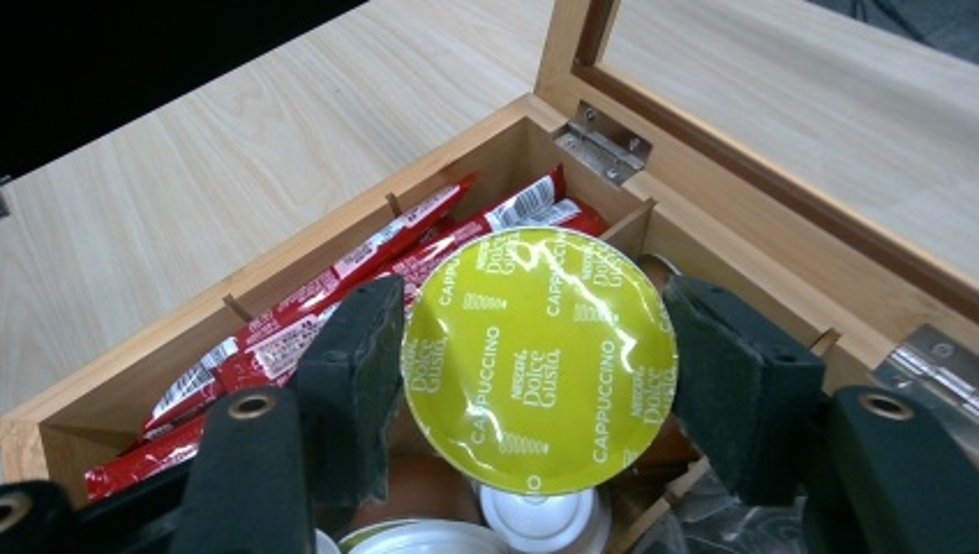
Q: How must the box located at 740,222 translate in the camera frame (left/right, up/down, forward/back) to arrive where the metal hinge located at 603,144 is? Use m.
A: left 0.038, then up 0.034, then forward 0.031
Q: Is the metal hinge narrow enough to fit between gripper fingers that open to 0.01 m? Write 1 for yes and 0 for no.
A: 0
